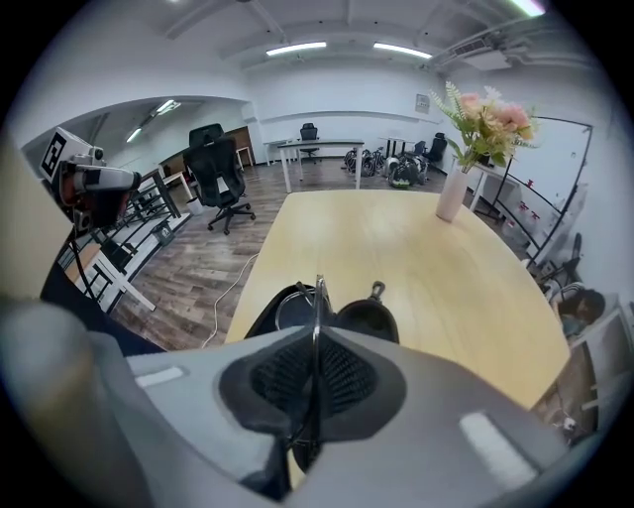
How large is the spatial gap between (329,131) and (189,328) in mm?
5226

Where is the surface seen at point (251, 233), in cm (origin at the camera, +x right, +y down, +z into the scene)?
(-78.5, -22.7, 163.9)

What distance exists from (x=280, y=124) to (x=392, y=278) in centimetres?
538.0

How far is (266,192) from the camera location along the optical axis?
254.4 cm

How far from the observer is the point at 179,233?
1.811 m

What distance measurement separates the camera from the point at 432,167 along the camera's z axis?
147.35 inches

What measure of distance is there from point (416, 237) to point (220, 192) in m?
1.797

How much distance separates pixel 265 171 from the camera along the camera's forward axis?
3788 mm

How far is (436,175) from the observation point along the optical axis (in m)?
3.226

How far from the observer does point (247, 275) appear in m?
1.201

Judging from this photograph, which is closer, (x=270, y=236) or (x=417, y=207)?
(x=270, y=236)

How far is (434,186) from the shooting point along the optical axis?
8.501 ft

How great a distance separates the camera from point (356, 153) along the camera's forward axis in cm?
310.8

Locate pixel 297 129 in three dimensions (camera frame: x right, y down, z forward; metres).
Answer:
(-0.639, -3.732, 3.737)

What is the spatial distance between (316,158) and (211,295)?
4.743 m

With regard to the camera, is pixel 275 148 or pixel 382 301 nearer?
pixel 382 301

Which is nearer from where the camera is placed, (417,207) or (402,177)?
(417,207)
